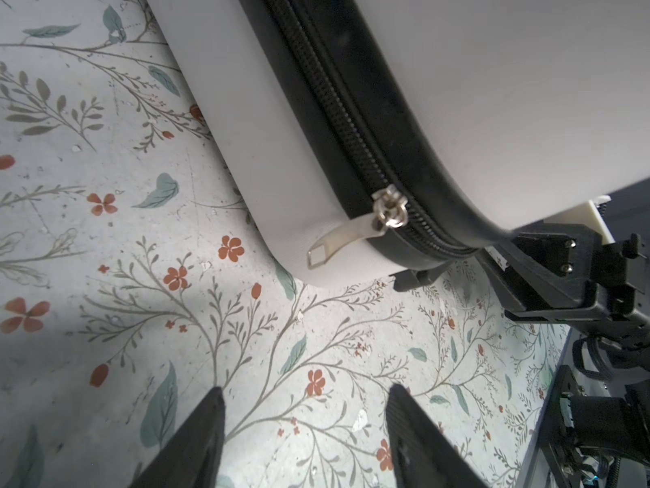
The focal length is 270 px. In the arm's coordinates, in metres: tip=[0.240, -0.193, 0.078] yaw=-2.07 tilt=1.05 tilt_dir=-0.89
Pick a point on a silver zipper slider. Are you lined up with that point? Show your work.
Silver zipper slider: at (368, 226)
Spot straight below the gripper: (230, 399)
Gap right in the image ≈ 0.004 m
Gap up in the image ≈ 0.050 m
Image right, in the arm's axes = (cos(yaw), sin(yaw)) = (cos(-2.07), sin(-2.07)) = (-0.479, -0.878)
Image up, in the arm's axes = (-sin(yaw), cos(yaw)) = (0.878, -0.479)
Move = gap right * image right + gap up * image up = 0.004 * (-0.479, -0.878) + 0.050 * (0.878, -0.479) = (0.042, -0.027) m
Target = tip + move = (0.240, -0.193) + (0.042, -0.027) = (0.282, -0.220) m
Distance to move = sqrt(0.042^2 + (-0.027)^2) = 0.050 m
Lined up (within 0.02 m)? 0.050 >= 0.02, so no
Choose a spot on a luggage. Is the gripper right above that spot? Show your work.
Luggage: at (412, 126)
Spot straight below the gripper: (230, 399)
Gap right in the image ≈ -0.002 m
Gap up in the image ≈ 0.068 m
Image right, in the arm's axes = (cos(yaw), sin(yaw)) = (cos(-2.07), sin(-2.07)) = (-0.479, -0.878)
Image up, in the arm's axes = (-sin(yaw), cos(yaw)) = (0.878, -0.479)
Move = gap right * image right + gap up * image up = -0.002 * (-0.479, -0.878) + 0.068 * (0.878, -0.479) = (0.061, -0.031) m
Target = tip + move = (0.240, -0.193) + (0.061, -0.031) = (0.301, -0.224) m
Distance to move = sqrt(0.061^2 + (-0.031)^2) = 0.068 m
Lined up (within 0.02 m)? 0.068 >= 0.02, so no
